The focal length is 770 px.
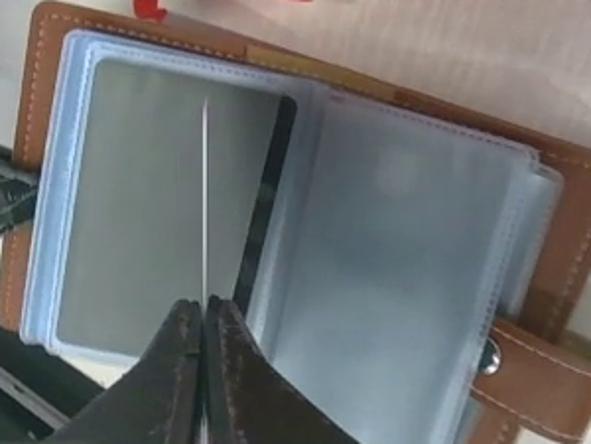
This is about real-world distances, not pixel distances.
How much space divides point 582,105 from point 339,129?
0.058m

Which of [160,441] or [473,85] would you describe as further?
[473,85]

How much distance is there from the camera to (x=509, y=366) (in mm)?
193

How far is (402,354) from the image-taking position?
20.5 cm

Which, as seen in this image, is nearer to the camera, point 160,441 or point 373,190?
point 160,441

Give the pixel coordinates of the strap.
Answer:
[548, 383]

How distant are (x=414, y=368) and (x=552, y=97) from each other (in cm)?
7.6

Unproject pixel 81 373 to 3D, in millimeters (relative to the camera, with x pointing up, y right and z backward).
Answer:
(-57, -82, -281)

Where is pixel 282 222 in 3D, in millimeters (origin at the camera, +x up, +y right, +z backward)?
(0, -4, -210)

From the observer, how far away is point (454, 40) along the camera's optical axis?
193 mm

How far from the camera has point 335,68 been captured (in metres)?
0.207

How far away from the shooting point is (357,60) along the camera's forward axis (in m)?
0.206

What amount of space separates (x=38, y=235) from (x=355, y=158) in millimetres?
90

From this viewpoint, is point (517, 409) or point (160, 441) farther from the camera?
point (517, 409)

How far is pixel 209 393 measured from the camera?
9.4 centimetres

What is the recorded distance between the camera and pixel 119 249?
0.211 meters

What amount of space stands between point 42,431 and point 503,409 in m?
0.180

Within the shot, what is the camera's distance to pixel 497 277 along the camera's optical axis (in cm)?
19.2
